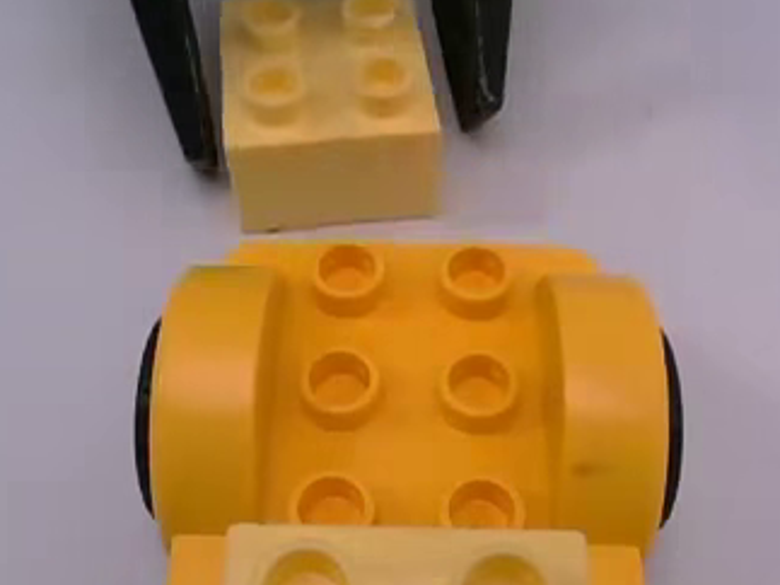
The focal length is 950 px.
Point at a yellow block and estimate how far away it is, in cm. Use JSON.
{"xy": [423, 383], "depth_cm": 11.1}
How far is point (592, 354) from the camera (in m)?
0.10
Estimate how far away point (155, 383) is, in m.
0.10
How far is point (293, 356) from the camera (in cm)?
11.3
